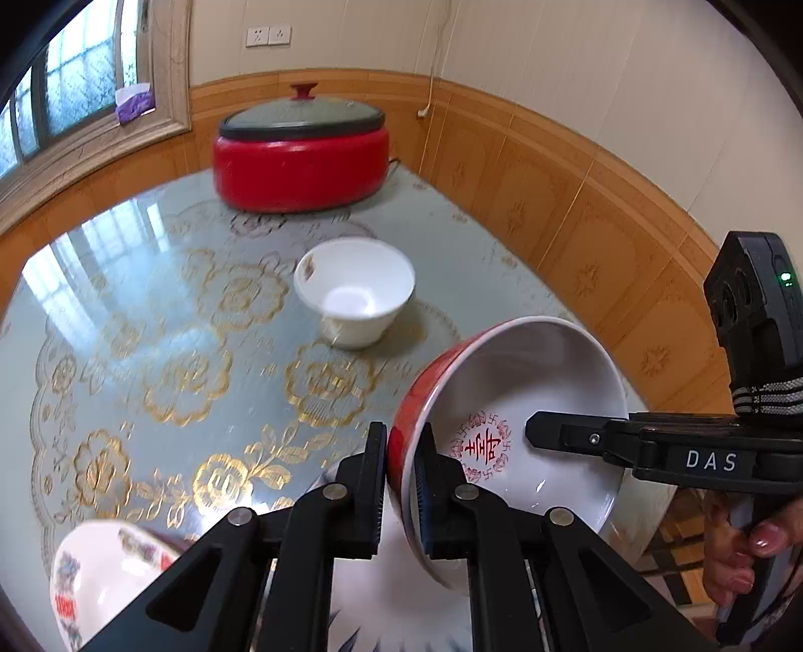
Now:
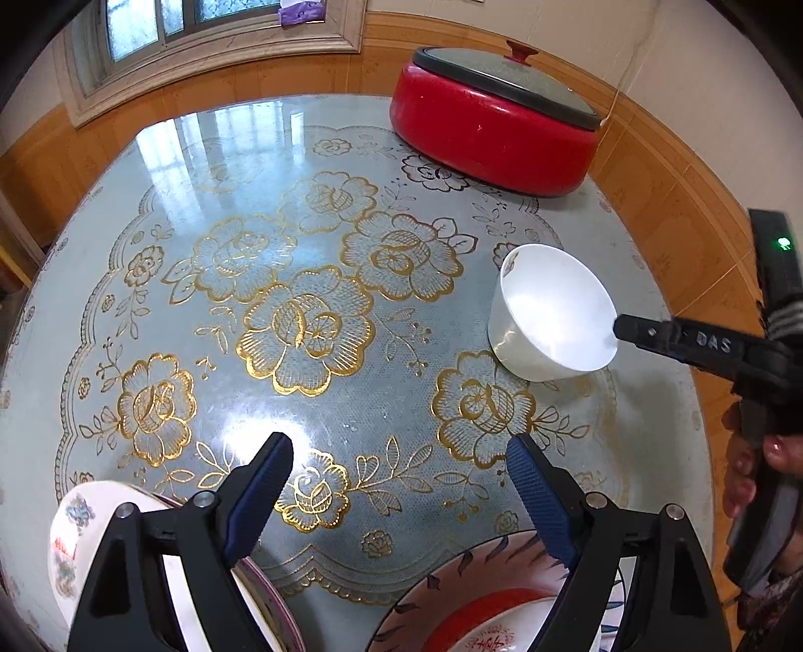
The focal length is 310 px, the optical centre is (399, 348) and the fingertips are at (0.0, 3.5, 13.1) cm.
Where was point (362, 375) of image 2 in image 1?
[231, 390]
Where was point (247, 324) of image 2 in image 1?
[146, 387]
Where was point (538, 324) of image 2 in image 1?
[346, 301]
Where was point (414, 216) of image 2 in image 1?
[245, 263]
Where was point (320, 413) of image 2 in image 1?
[210, 428]
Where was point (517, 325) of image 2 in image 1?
[324, 308]
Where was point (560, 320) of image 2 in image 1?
[366, 289]
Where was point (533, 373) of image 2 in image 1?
[359, 339]
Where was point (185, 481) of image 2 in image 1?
[137, 519]
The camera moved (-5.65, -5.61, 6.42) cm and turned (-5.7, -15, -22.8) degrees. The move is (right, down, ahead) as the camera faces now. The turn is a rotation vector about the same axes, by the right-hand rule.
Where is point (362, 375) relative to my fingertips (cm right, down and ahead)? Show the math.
In image 1: (231, 390)
Lens distortion: noticeable, but triangulation still works here
Corrected for the turn = (231, 390) rotated by (5.7, 15, 22.8) degrees = (326, 310)
Shift in y = 310 - 375 = -65 px
Pixels from centre = 310 - 348 = -38 px
Depth = (focal length * move down - pixels from centre * move ahead) / shift = (310 * (-5.61) - (-38) * 6.42) / (-65) = (-1739.1 - (-243.96)) / (-65) = -1495.14 / (-65) = 23.0 cm
Right of the camera = (x - centre x) * depth / focal length = (362 - 399) * 23.0 / 310 = -2.7 cm
Down from the camera = (y - centre y) * depth / focal length = (375 - 348) * 23.0 / 310 = 2.0 cm
Offset = (right, down, depth) - fingertips = (-2.7, 2.0, 23.0) - (0.0, 3.5, 13.1) = (-2.7, -1.5, 9.9) cm
Between the fingers? no
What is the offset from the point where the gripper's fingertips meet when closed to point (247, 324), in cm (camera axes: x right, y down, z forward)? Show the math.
In image 1: (146, 387)
Lens distortion: too large to triangulate
Depth by eye ~ 22.4 cm
Right of the camera ~ -12.0 cm
Down from the camera ~ -1.9 cm
Offset = (right, down, depth) - fingertips = (-12.0, -1.9, 22.4) - (0.0, 3.5, 13.1) = (-12.0, -5.4, 9.3) cm
Between the fingers? no
